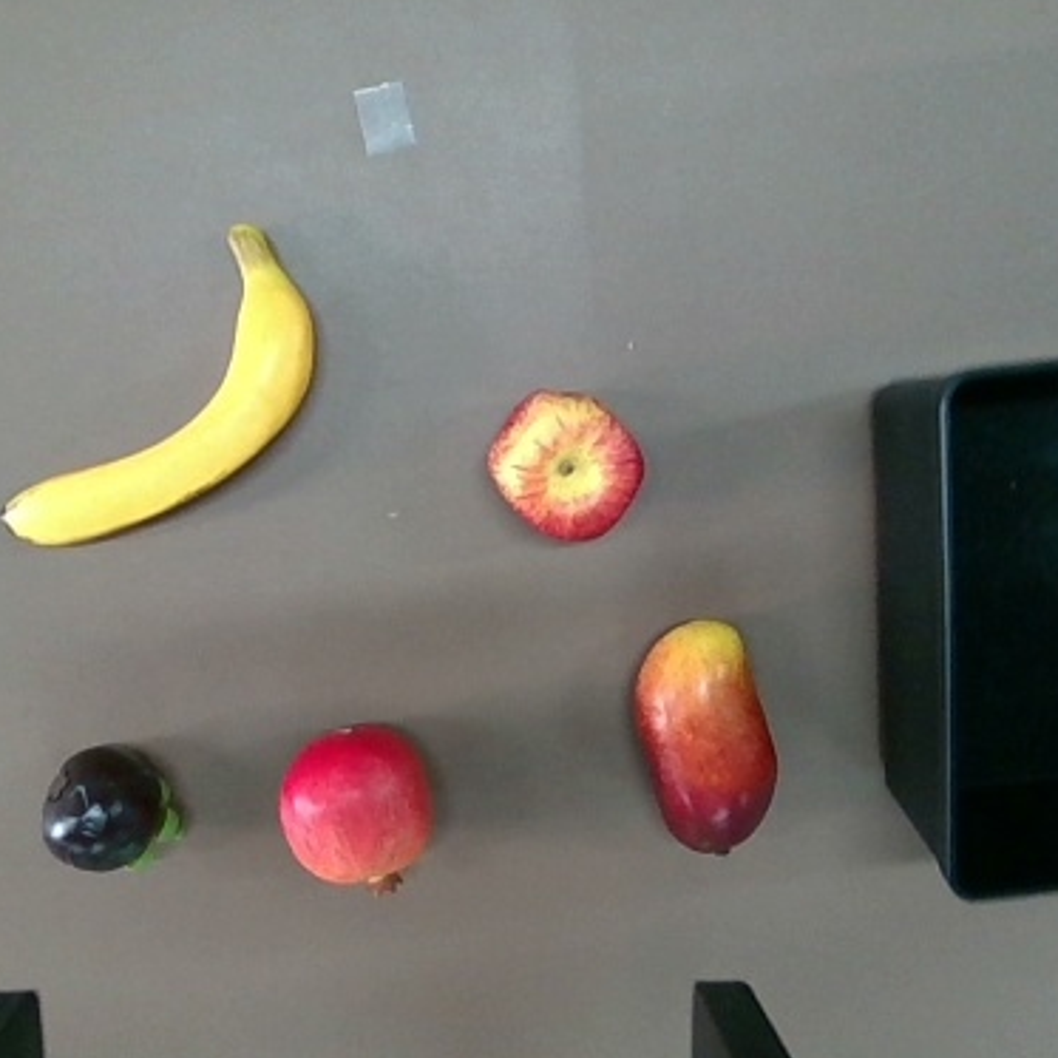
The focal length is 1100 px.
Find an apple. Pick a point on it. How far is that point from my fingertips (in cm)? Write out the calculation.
Where the fingertips would meet: pixel (376, 1009), depth ≈ 16.4 cm
Apple: pixel (565, 466), depth ≈ 49.9 cm
Forward = object depth - fingertip depth = 49.9 - 16.4 = 33.5 cm
Right of the fingertips ≈ 6.5 cm
Down from the fingertips ≈ -12.0 cm
Straight-line distance = √(forward² + right² + down²) = √(33.5² + 6.5² + (-12.0)²) = 36.2 cm
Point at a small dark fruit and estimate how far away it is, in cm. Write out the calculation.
Position in the image: (112, 809)
Edges: (43, 808), (174, 808)
Size in the image = 174 - 43 = 131 px
True size ≈ 6.5 cm
Depth = focal length · true size / size in the image = 1100 · 6.5 / 131 = 54.6 cm
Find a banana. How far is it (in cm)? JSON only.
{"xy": [106, 497], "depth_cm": 52.9}
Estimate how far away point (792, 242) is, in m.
0.54
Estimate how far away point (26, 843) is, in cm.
60.6
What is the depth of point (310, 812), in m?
0.54
